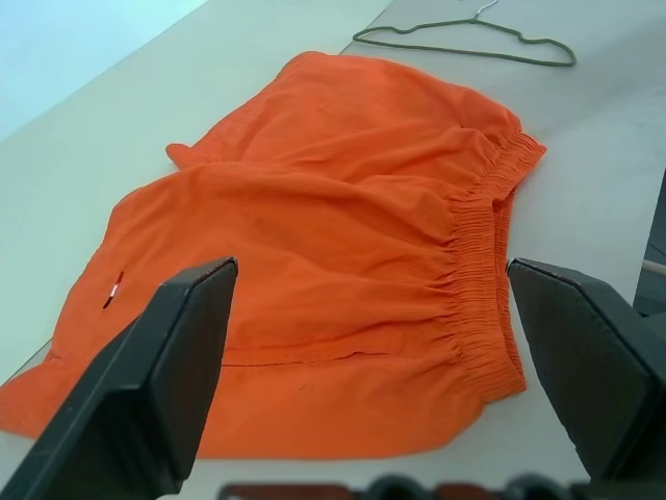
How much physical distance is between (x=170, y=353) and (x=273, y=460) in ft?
0.748

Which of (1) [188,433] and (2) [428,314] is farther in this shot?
(2) [428,314]

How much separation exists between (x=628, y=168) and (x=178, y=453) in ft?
1.275

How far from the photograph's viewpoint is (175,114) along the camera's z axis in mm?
565

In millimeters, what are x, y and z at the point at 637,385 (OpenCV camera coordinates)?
(46, 21, 60)

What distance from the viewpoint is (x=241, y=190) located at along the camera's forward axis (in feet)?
1.279

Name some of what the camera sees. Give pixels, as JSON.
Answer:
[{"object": "wire hanger", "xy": [468, 40]}]

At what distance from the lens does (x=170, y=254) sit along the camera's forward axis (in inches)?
15.05

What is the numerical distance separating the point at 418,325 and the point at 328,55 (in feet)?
1.311

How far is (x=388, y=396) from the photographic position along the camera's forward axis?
25.8 cm

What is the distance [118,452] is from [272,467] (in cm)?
22.2

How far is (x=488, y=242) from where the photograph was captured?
0.986ft

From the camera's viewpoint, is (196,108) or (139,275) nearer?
(139,275)

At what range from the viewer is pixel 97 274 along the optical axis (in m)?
0.389

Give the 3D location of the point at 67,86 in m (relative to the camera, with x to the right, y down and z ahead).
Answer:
(-0.430, -0.263, 0.666)

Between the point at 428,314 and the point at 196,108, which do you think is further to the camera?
the point at 196,108

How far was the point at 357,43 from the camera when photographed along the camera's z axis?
581mm

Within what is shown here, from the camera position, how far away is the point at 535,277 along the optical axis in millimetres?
91
